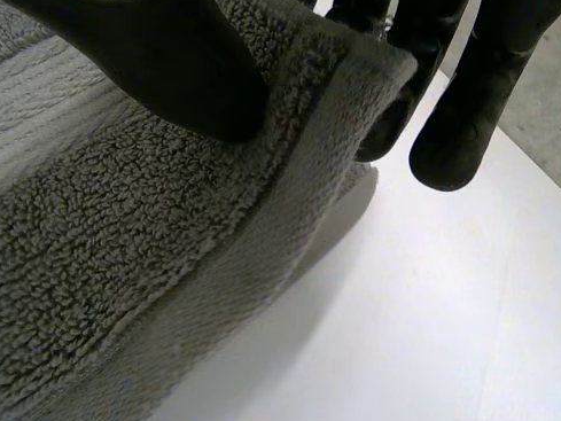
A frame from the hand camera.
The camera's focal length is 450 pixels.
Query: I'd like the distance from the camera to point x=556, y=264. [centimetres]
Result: Approximately 41.0cm.
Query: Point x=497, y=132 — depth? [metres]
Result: It's 0.550m away.
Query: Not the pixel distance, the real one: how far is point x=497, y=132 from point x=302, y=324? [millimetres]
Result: 459mm
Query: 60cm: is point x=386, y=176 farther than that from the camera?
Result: no
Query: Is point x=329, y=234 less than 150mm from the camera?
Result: no
